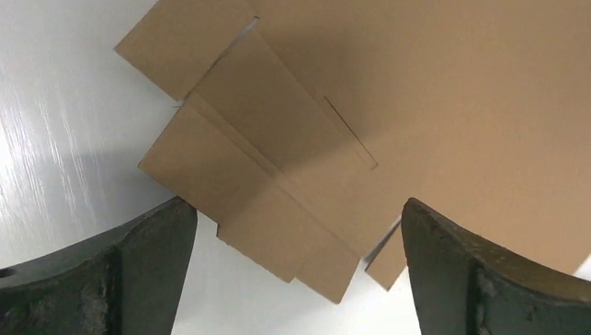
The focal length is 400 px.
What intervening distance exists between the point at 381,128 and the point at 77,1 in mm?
124

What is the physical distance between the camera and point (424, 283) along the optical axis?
4.64 inches

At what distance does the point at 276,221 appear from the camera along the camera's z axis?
6.88 inches

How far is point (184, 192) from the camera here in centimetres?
14.9

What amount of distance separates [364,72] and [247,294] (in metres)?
0.114

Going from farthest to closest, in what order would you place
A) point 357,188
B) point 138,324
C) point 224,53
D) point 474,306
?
point 357,188, point 224,53, point 138,324, point 474,306

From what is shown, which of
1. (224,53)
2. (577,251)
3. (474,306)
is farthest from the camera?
(577,251)

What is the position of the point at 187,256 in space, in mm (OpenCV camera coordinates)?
(-38, 31, 142)

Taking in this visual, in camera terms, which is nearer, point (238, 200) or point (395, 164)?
point (238, 200)

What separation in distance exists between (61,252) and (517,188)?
25.0cm

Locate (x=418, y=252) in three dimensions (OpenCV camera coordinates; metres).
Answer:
(0.039, 0.027, 0.124)

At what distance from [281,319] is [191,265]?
2.58 inches

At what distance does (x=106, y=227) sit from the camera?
0.144 metres

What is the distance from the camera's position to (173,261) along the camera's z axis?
0.127 m

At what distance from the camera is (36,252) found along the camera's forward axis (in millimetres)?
137

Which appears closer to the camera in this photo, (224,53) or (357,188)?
(224,53)

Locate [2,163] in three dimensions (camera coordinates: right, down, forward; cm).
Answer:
(-8.7, -0.1, 12.1)

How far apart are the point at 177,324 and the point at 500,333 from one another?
14.4cm

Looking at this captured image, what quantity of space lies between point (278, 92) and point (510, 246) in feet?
0.723

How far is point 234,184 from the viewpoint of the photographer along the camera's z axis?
157 mm

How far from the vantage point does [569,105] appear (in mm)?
234

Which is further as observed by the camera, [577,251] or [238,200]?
[577,251]

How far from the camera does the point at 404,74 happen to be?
17.0 centimetres
